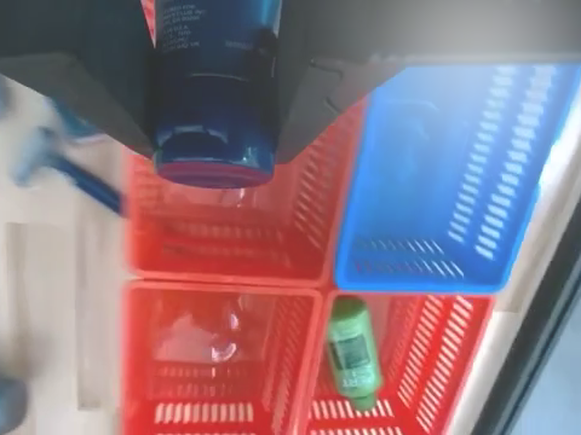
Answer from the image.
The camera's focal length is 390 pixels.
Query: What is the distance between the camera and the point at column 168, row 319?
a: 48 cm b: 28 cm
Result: b
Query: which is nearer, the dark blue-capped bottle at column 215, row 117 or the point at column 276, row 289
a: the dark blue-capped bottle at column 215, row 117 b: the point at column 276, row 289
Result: a
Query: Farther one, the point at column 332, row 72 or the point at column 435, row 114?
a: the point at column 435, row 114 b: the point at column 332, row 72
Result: a
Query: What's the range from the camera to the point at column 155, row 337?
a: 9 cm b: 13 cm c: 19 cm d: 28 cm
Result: d
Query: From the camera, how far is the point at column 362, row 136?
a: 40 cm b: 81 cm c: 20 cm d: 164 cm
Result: c
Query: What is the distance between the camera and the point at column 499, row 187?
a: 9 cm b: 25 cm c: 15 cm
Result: b
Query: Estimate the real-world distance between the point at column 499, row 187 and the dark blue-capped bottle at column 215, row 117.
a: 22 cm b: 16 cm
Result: a
